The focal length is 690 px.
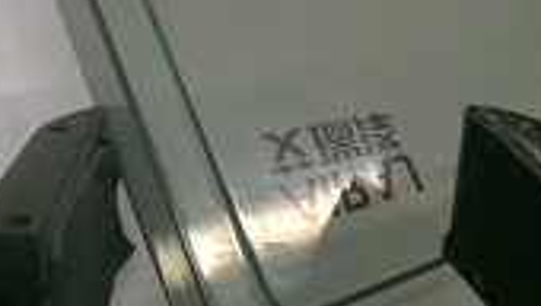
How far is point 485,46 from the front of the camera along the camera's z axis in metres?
0.17

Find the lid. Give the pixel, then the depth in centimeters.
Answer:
[367, 11], 15.4 centimeters

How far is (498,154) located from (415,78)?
65mm

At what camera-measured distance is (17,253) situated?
0.211 feet

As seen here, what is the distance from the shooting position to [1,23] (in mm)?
117

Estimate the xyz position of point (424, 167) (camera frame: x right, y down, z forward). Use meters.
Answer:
(0.029, 0.003, 0.136)

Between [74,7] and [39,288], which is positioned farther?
[74,7]

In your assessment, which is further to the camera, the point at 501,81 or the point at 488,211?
the point at 501,81

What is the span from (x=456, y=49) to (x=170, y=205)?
3.65 inches

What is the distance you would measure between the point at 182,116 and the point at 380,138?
42mm

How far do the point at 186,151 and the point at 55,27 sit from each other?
0.03 meters

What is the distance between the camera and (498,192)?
8.8 centimetres

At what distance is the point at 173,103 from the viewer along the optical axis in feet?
0.36

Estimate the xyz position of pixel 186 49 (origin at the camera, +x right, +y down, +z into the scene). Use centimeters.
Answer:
(-1.5, -1.8, 12.0)

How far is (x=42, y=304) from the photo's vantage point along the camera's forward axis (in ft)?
0.21

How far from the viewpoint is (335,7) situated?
0.15 m

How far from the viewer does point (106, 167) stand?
0.289 ft
